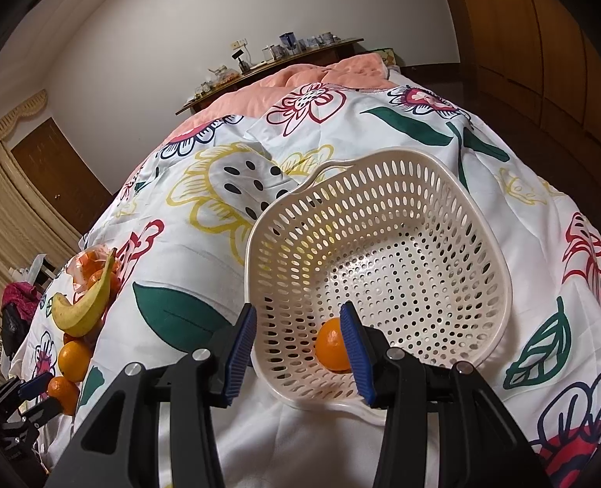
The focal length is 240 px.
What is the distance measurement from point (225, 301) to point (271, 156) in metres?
0.309

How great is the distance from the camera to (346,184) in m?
0.196

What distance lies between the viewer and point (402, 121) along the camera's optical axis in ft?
0.945

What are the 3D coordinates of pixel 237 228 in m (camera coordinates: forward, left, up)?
(0.216, 0.058, 0.014)

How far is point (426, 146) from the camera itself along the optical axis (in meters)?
0.248

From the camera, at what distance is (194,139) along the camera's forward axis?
0.435 meters

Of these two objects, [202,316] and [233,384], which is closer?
[233,384]

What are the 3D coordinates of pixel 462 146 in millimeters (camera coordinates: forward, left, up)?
(227, -198, 120)

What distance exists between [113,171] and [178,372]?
420.9 centimetres

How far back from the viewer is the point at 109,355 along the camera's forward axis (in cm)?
10.5

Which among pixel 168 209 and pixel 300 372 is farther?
pixel 168 209

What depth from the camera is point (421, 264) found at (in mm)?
184

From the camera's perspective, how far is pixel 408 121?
0.942ft

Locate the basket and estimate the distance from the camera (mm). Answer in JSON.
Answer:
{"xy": [378, 193], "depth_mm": 197}

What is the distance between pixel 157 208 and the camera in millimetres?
231

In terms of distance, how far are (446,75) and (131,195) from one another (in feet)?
11.162

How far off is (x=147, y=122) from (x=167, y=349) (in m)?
3.454

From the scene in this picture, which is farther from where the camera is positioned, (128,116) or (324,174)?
(128,116)
